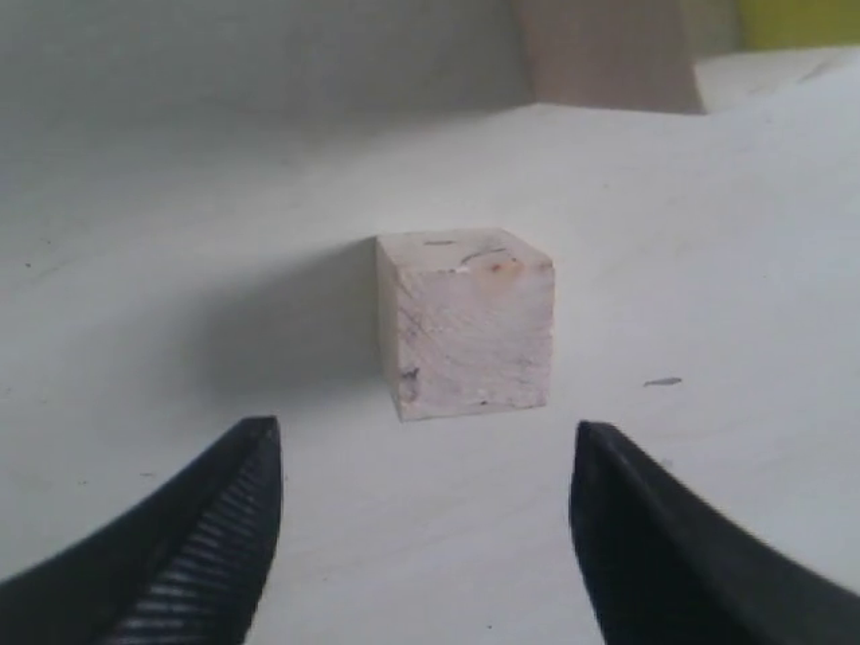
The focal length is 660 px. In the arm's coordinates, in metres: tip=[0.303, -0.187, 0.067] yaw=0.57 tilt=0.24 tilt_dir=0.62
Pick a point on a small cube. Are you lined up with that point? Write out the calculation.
Small cube: pixel (466, 296)
Spot straight below the gripper: (390, 360)
Gap right in the picture ≈ 0.018 m
Gap up in the picture ≈ 0.016 m
Picture right, in the arm's axes = (cos(yaw), sin(yaw)) = (cos(0.57), sin(0.57)) = (0.842, 0.540)
Picture up, in the arm's axes = (-sin(yaw), cos(yaw)) = (-0.540, 0.842)
Move = gap right × picture right + gap up × picture up = 0.018 × (0.842, 0.540) + 0.016 × (-0.540, 0.842) = (0.007, 0.023) m
Goal = tip + move = (0.303, -0.187) + (0.007, 0.023) = (0.310, -0.164) m
Length of the move = √(0.007² + 0.023²) = 0.024 m
Lined up (within 0.02 m)? 0.024 ≥ 0.02, so no
